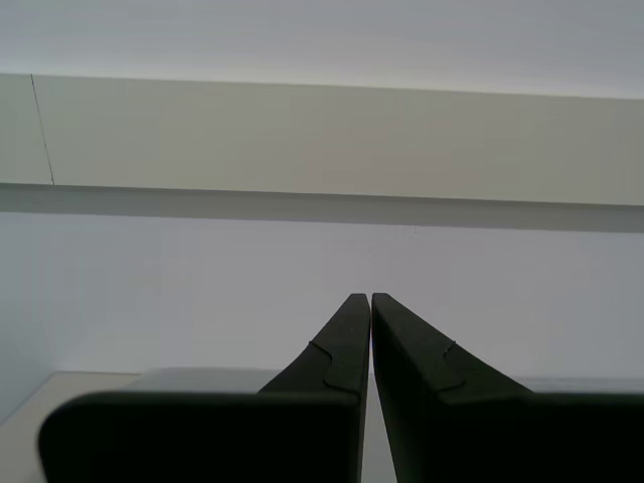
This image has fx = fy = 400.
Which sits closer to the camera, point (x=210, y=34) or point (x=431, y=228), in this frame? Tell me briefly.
point (x=210, y=34)
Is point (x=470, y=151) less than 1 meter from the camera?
yes
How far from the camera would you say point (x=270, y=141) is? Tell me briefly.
I'd estimate 0.415 meters.
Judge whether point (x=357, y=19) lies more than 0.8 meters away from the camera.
no
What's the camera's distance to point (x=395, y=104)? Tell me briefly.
Depth: 0.403 meters.
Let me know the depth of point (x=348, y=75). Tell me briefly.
Somewhere near 0.443 meters.
